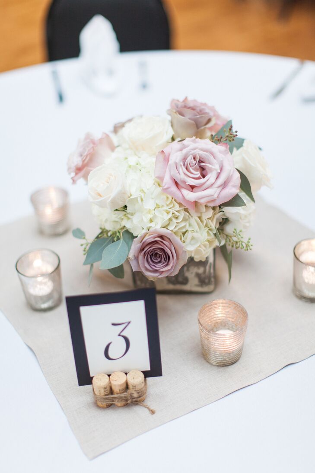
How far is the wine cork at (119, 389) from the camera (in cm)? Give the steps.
Edges: (117, 371), (120, 406)
Physical span across the view ≈ 5.6 cm
Span in the image = √((120 − 117)² + (406 − 371)²) = 35 px
Focal length ≈ 510 px
Distance = focal length × physical span ÷ span in the image = 510 × 5.6 ÷ 35 = 81.6 cm
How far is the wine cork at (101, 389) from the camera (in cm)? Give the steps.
Edges: (101, 373), (103, 408)
Physical span across the view ≈ 5.5 cm
Span in the image = √((103 − 101)² + (408 − 373)²) = 35 px
Distance = focal length × physical span ÷ span in the image = 510 × 5.5 ÷ 35 = 80.1 cm
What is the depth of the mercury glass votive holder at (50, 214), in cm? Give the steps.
Edges: (50, 186), (50, 236)
Physical span across the view ≈ 12.1 cm
Span in the image = 236 − 186 = 50 px
Distance = focal length × physical span ÷ span in the image = 510 × 12.1 ÷ 50 = 123.4 cm
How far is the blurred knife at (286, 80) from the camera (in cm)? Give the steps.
Edges: (304, 61), (271, 100)
Physical span across the view ≈ 16.9 cm
Span in the image = √((304 − 271)² + (100 − 61)²) = 51 px
Distance = focal length × physical span ÷ span in the image = 510 × 16.9 ÷ 51 = 169.0 cm
